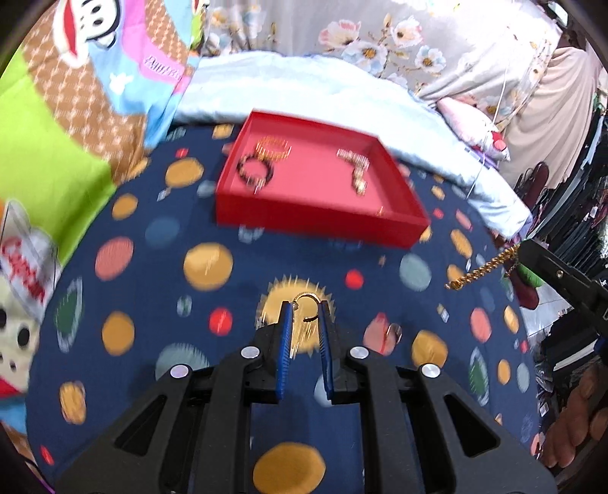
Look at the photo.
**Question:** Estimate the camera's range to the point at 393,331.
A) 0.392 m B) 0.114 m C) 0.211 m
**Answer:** C

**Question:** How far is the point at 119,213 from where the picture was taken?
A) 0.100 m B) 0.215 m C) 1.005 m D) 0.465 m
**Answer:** B

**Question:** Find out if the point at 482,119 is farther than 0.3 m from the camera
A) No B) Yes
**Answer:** B

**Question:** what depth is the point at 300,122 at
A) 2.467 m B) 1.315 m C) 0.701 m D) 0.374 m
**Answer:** D

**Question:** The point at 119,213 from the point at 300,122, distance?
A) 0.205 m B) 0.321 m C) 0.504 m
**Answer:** B

